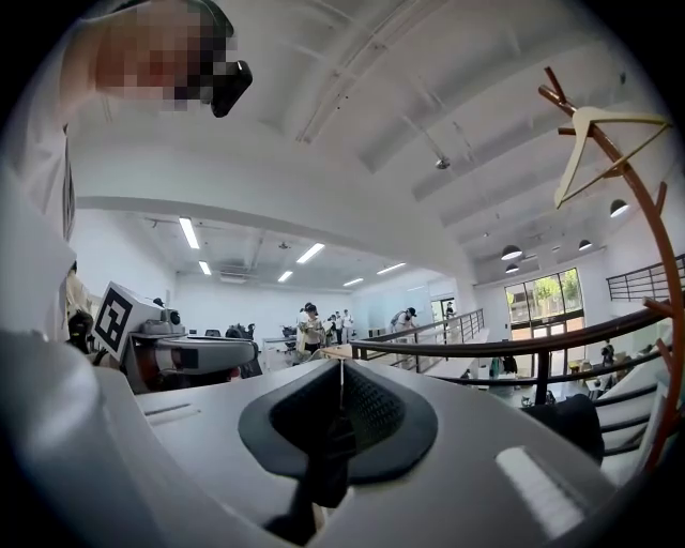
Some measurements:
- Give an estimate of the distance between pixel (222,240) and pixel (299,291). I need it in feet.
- 12.2 feet
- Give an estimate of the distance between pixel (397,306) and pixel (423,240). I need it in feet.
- 11.1 feet
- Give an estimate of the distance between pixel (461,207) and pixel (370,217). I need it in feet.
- 11.2 feet
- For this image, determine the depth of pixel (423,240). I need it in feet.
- 10.5 feet
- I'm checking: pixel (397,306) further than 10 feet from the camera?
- Yes
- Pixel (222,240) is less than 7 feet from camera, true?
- No
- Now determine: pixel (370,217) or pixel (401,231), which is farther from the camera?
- Pixel (401,231)
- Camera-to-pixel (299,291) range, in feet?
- 22.4 feet
